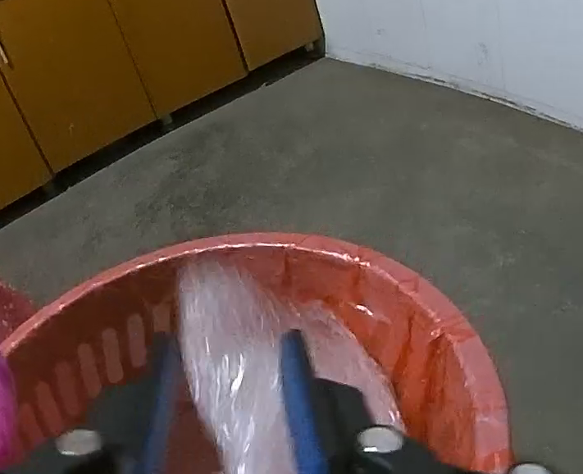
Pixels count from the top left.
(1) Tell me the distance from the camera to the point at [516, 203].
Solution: 1.00 m
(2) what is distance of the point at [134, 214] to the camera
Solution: 1.37 m
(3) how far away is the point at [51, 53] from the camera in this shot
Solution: 1.39 m
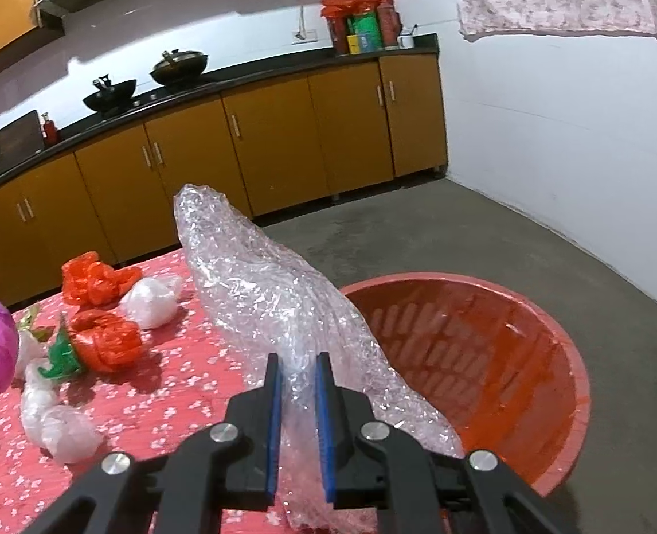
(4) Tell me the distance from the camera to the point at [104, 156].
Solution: 1.34 m
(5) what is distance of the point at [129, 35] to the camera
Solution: 1.50 m
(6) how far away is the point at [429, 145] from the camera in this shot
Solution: 1.85 m
